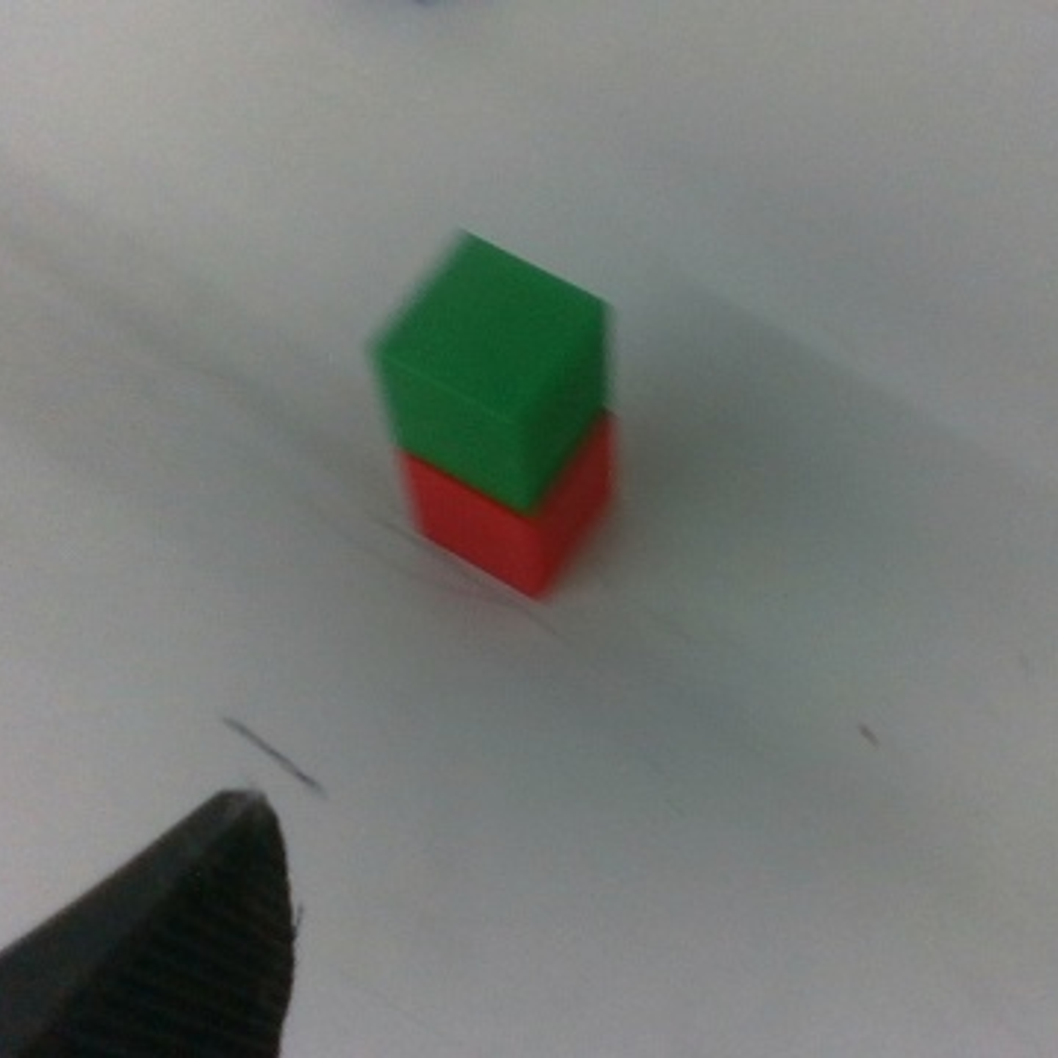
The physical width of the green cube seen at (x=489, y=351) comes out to 7 centimetres.
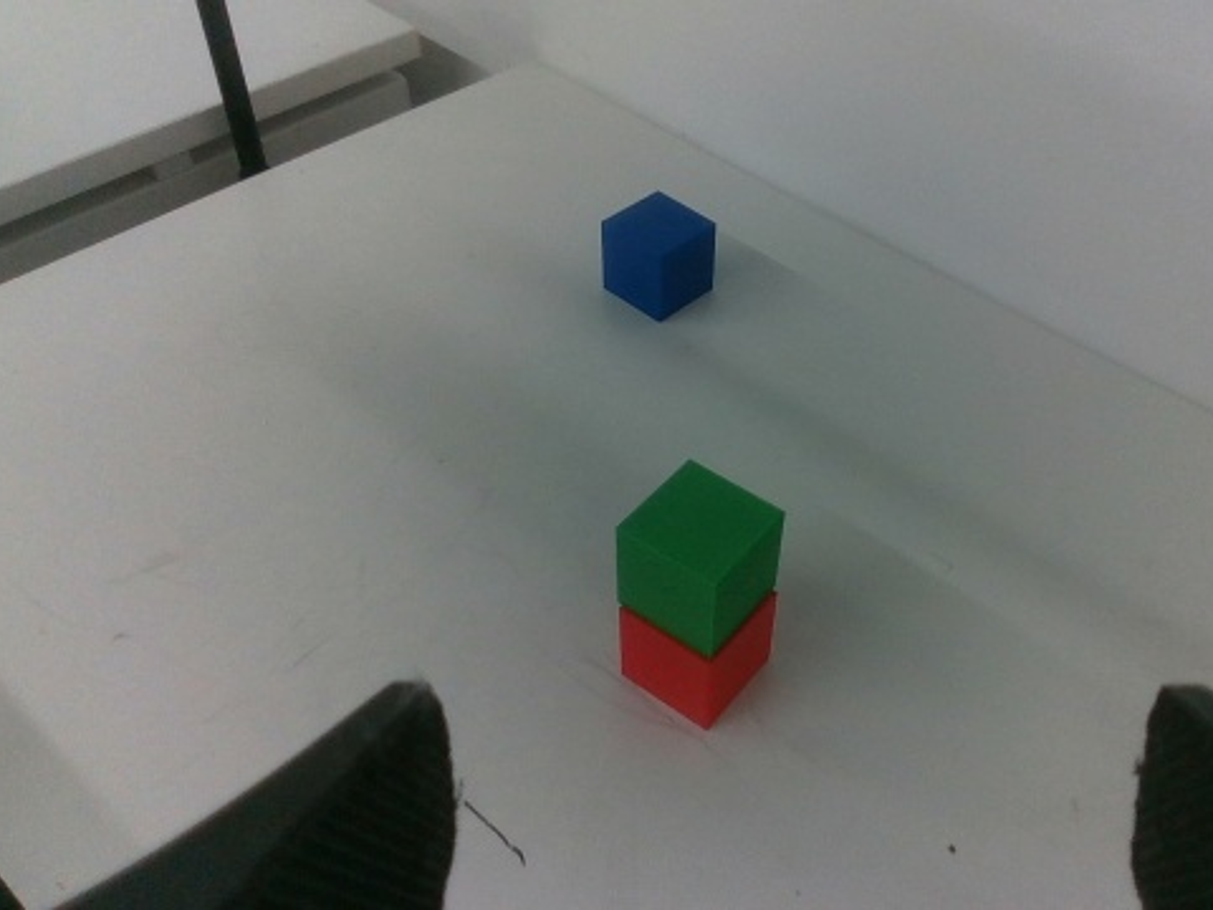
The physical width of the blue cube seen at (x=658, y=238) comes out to 7 centimetres.
